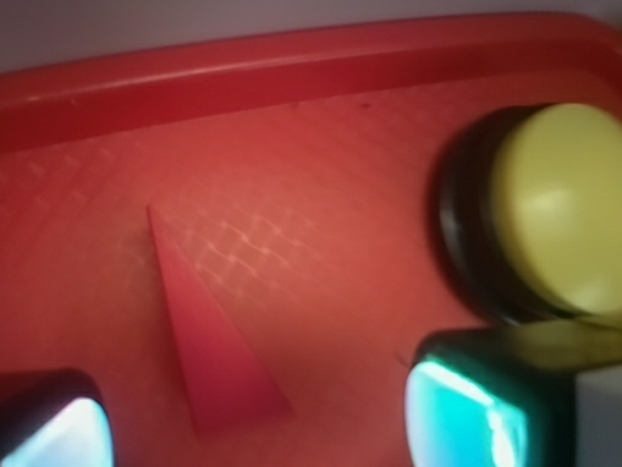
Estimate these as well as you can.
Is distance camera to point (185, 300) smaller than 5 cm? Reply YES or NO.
NO
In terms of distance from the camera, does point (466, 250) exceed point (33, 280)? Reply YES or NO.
YES
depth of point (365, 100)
15.0 cm
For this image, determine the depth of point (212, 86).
12.4 cm
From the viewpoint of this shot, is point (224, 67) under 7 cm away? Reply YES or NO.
NO
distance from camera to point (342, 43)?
13.4 cm
